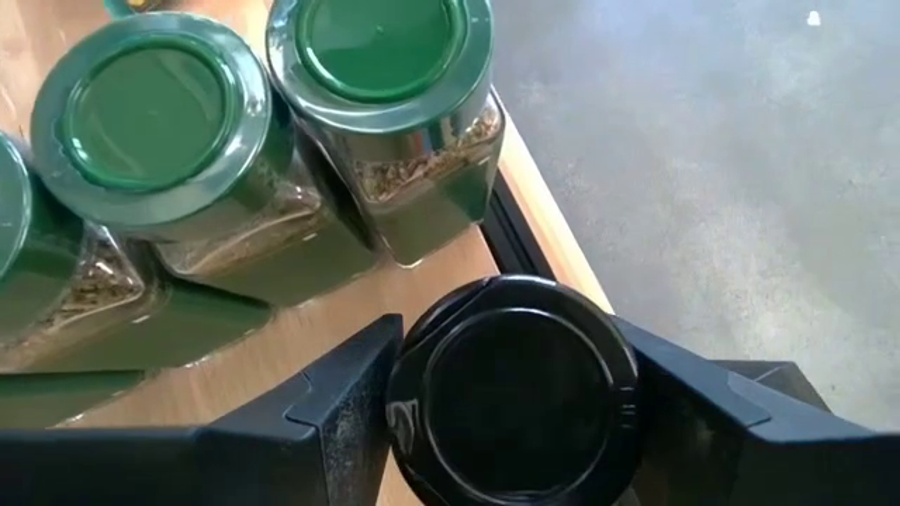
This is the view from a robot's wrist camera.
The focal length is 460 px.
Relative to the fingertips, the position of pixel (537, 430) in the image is lower.
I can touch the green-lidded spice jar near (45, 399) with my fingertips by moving 13.4 cm left, 3.1 cm down and 1.6 cm forward.
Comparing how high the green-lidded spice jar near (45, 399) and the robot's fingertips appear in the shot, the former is lower.
